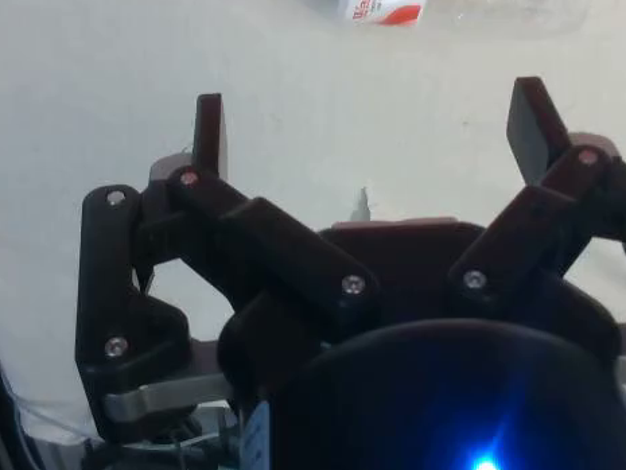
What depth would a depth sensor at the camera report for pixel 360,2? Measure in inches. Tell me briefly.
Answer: About 20.3 inches from the camera.
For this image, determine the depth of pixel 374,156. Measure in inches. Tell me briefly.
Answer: Roughly 27.0 inches from the viewpoint.
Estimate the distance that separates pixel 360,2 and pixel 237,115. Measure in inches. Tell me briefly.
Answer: Roughly 6.6 inches in a straight line.
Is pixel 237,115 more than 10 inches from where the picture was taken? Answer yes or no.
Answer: yes
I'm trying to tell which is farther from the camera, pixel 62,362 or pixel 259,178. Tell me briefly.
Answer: Looks like pixel 62,362.
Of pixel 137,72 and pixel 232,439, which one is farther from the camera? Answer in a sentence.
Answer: Pixel 232,439 sits farther back.
